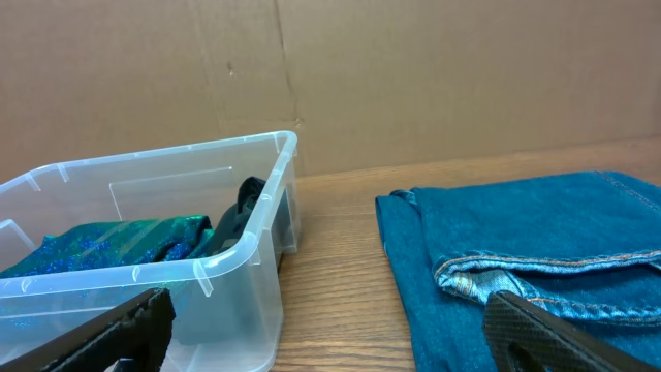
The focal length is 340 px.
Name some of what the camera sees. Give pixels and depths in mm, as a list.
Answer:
- cardboard wall [413, 72]: 574 mm

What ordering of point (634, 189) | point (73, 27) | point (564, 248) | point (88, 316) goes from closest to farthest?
1. point (88, 316)
2. point (564, 248)
3. point (634, 189)
4. point (73, 27)

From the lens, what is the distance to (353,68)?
57.8cm

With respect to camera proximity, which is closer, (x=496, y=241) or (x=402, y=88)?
(x=496, y=241)

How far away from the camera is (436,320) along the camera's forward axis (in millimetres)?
251

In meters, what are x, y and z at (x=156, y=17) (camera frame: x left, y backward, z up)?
(0.288, -0.560, 0.283)

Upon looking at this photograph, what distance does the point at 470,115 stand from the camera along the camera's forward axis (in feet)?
1.95

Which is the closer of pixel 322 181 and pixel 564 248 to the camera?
pixel 564 248

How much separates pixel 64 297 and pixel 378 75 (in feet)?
1.69

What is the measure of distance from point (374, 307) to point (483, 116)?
0.42m

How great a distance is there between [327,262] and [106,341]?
34.9cm

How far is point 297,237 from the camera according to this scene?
0.46 metres

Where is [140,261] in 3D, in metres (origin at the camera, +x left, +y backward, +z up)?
(0.206, -0.368, -0.085)

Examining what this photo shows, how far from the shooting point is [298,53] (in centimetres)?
57.3

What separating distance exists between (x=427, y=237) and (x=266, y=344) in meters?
0.17

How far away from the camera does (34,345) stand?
0.869 ft

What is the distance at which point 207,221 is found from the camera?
0.45 meters

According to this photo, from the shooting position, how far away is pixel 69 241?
1.412 feet
